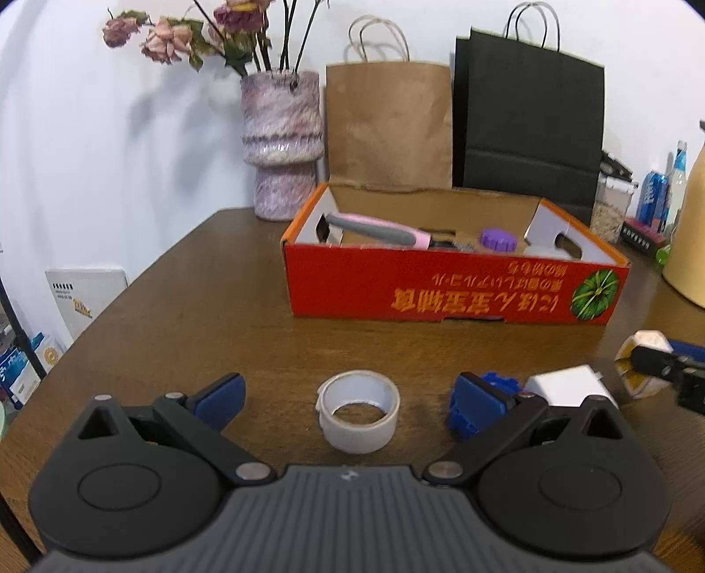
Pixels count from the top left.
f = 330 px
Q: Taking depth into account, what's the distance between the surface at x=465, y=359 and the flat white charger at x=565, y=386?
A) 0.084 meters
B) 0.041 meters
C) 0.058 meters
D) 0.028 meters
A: A) 0.084 meters
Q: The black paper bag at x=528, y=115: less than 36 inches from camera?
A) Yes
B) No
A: A) Yes
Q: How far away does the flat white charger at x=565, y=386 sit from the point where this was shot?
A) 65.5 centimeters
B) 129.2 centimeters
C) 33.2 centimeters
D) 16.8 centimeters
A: D) 16.8 centimeters
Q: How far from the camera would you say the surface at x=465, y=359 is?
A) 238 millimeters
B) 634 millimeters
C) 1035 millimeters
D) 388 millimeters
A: A) 238 millimeters
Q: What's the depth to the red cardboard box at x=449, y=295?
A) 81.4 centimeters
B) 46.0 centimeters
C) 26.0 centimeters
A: C) 26.0 centimeters
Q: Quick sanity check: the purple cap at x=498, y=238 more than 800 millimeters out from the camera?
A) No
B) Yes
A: A) No
